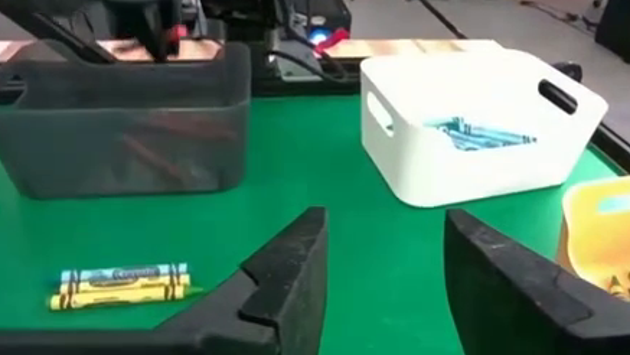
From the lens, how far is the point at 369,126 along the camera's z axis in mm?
430

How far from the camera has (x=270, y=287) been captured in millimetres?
69

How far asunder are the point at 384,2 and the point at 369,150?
342.4cm

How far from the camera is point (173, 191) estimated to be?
391 mm

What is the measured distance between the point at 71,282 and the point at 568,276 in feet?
1.014

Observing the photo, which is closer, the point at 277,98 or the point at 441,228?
the point at 441,228

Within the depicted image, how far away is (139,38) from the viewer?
1.159 ft

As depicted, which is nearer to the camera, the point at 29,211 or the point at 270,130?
the point at 29,211

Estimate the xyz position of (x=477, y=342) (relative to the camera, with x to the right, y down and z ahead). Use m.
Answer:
(0.030, 0.030, 0.086)

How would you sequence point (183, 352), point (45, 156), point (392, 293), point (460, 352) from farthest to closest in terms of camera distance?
1. point (45, 156)
2. point (392, 293)
3. point (460, 352)
4. point (183, 352)

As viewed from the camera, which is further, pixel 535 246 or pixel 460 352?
pixel 535 246

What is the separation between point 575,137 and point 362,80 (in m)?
0.196

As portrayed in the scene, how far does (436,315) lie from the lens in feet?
0.999

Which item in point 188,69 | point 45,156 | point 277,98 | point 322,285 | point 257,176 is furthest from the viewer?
point 277,98

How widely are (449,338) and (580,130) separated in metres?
0.227

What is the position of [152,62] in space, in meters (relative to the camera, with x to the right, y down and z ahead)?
(-0.157, -0.112, 0.462)

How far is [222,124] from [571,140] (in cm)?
29.6

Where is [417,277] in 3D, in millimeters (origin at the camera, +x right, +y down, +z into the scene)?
(73, 70, 329)

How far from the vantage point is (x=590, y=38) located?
322.0 cm

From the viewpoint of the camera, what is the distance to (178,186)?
38.8cm

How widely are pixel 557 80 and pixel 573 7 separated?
12.697 ft

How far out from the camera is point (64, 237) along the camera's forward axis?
0.351 m

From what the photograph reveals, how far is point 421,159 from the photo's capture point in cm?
36.2
